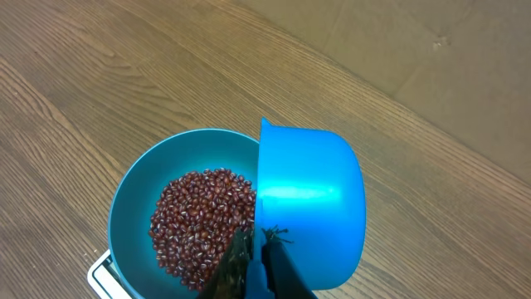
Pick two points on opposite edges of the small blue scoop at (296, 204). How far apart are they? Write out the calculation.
Actual size ~ 4.5 cm
Endpoints: (256, 202), (365, 208)
Apparent size = sqrt((365 - 256)**2 + (208 - 202)**2) = 109 px
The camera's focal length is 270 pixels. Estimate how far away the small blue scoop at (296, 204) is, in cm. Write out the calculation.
Depth = focal length * actual size / apparent size = 270 * 4.5 / 109 = 11.1 cm
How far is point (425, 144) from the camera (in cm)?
42.2
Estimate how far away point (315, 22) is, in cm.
45.8
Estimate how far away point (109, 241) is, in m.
0.219
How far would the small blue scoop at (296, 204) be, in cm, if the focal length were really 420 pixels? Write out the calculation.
Depth = focal length * actual size / apparent size = 420 * 4.5 / 109 = 17.3 cm
